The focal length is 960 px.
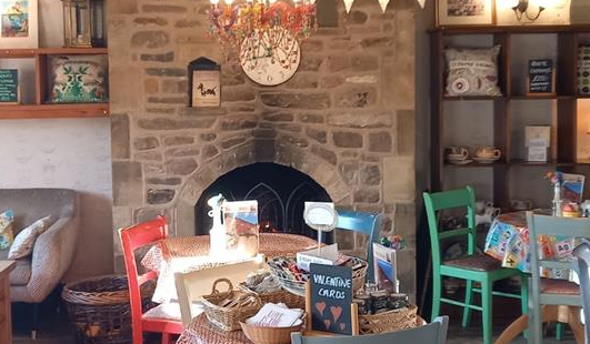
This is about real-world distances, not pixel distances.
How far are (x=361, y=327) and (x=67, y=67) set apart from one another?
398 centimetres

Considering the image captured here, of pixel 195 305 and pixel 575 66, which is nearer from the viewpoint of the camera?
pixel 195 305

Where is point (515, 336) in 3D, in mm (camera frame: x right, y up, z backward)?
(1262, -946, -5548)

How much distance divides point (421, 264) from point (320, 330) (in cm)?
356

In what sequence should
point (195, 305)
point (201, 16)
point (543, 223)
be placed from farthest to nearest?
point (201, 16)
point (543, 223)
point (195, 305)

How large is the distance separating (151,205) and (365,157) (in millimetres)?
1412

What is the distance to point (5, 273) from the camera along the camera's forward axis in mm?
5723

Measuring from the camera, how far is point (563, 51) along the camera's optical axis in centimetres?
663

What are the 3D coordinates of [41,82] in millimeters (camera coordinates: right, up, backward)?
(-1723, 608, -6469)

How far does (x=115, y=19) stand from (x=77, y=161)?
1.29 meters

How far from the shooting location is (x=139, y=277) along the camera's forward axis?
4.85m

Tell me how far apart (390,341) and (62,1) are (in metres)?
4.59

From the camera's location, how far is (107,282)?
5.89 meters

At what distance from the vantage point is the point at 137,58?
19.9ft

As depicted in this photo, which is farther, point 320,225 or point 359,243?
point 359,243

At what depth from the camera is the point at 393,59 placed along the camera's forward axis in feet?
20.1

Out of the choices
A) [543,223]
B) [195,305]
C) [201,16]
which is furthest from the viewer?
[201,16]

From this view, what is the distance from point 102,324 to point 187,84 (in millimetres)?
1614

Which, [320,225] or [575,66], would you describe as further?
[575,66]

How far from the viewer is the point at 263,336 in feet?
9.98

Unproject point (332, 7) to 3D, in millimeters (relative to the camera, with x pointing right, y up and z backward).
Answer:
(242, 1058, -6128)

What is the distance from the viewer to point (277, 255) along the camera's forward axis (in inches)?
183

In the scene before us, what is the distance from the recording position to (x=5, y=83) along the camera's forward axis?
6530 millimetres
